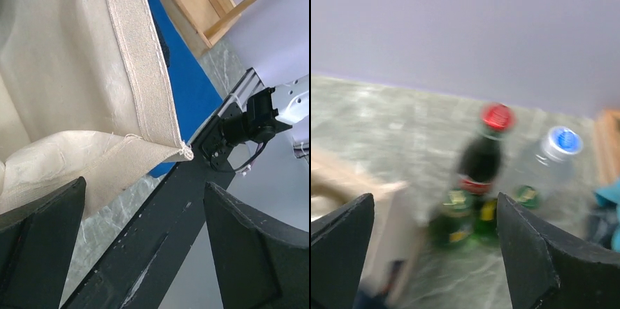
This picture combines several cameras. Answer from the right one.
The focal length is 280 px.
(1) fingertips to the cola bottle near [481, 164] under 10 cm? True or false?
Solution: false
